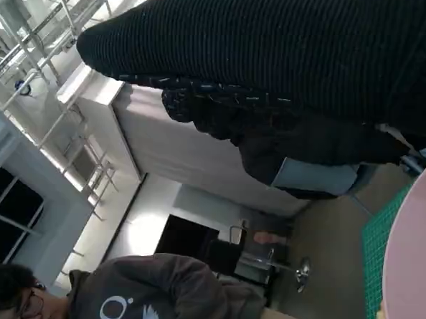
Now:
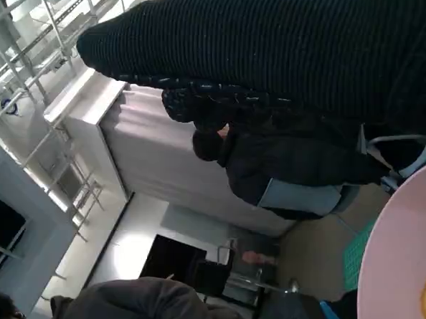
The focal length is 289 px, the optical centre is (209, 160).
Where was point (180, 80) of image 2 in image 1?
on the gripper
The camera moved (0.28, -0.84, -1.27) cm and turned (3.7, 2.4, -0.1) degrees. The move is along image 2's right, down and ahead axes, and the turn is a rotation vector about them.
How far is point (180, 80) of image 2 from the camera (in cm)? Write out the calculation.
Match in image 1: it moves with the camera, so can't triangulate
Depth by eye: about 7.3 cm
